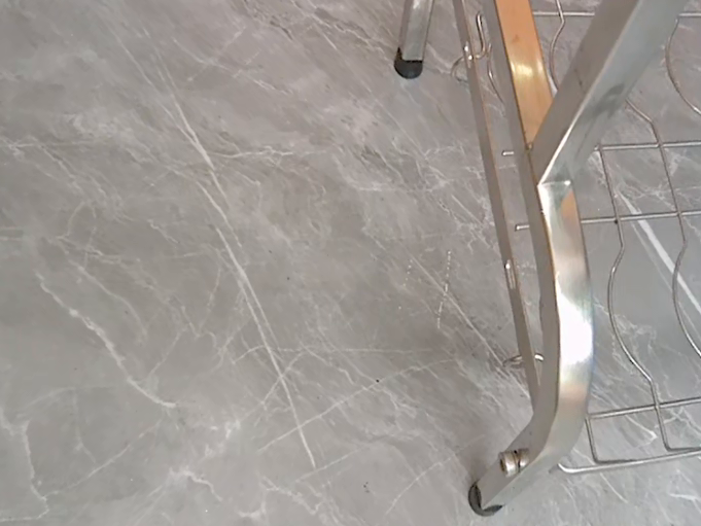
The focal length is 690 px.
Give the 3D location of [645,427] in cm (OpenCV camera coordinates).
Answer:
(15.0, 7.8, 32.5)

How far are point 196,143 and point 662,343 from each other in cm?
25.9

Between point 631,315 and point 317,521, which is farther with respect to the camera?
point 631,315

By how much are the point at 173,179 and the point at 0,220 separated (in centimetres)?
7.6

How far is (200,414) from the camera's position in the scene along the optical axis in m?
0.32

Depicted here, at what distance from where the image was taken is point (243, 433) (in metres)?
0.32

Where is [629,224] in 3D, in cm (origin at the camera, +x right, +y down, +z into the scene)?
(15.8, -2.0, 37.3)

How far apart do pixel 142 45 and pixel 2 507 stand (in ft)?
0.72

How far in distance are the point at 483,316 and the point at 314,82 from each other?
0.15 metres

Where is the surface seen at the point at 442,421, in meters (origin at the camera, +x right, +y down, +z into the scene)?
(0.044, 0.071, 0.321)

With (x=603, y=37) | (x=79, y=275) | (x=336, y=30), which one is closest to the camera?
(x=603, y=37)

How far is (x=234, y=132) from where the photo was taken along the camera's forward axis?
378mm

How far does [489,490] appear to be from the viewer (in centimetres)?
28.6

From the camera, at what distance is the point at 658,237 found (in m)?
0.37

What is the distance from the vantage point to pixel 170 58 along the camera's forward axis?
1.290ft

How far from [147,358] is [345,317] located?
0.293 feet

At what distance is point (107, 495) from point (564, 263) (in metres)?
0.21

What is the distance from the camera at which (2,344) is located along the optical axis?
32.7 cm

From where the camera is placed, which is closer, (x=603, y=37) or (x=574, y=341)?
(x=603, y=37)

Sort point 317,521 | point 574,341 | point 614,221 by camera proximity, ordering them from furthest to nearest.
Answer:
point 614,221
point 317,521
point 574,341

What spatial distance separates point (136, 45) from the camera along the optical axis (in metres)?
0.40

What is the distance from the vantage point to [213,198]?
0.36 metres

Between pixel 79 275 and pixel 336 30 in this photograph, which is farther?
pixel 336 30
